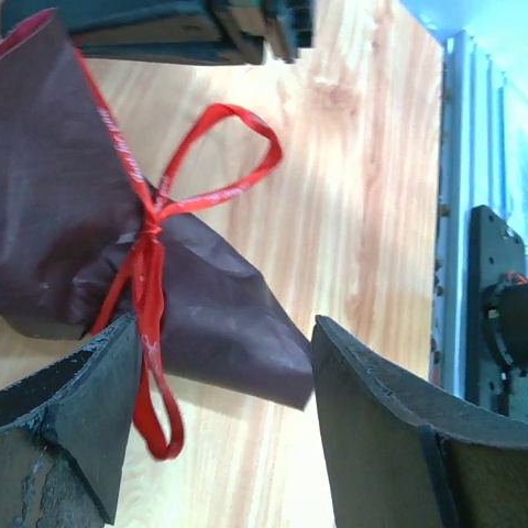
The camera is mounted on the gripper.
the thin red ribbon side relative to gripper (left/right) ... left
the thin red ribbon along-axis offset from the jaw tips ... 0.016 meters
